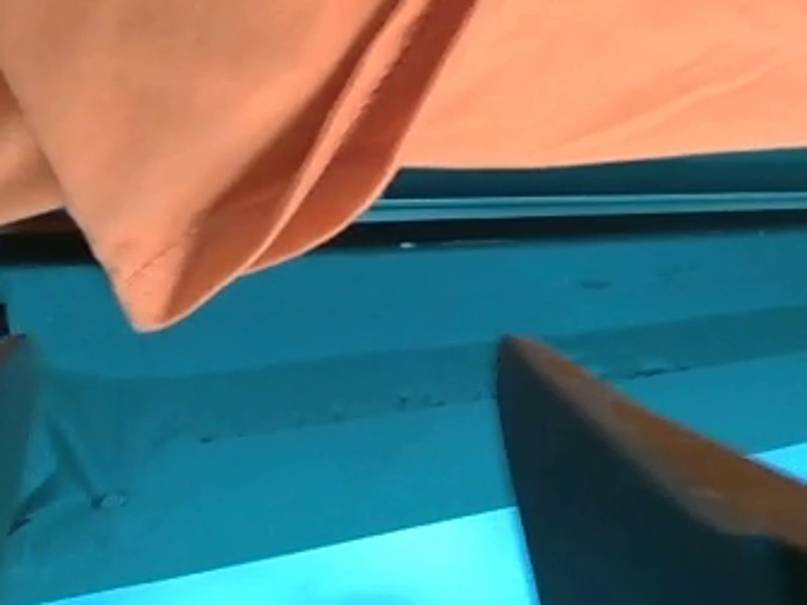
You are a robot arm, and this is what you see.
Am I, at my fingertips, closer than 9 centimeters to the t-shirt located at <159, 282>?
yes
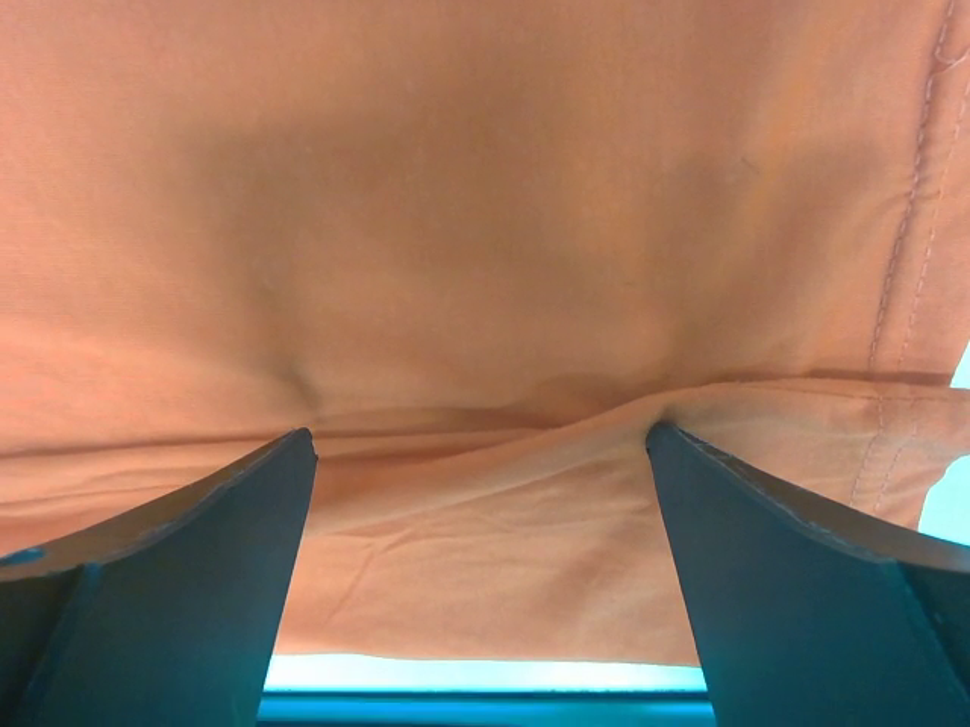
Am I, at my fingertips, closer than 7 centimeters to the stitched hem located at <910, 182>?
no
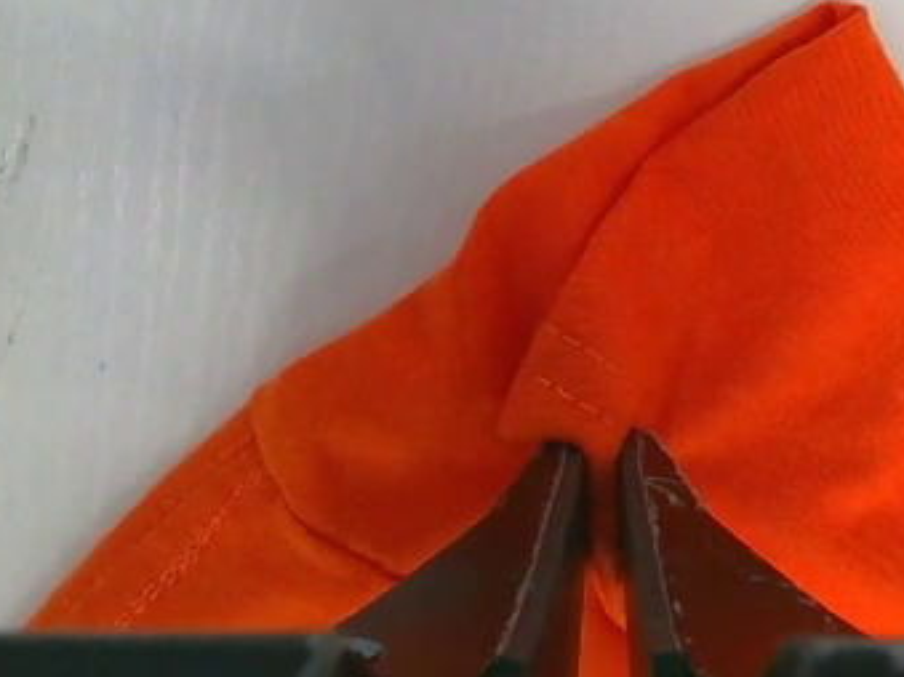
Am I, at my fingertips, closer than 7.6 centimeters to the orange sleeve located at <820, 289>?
yes
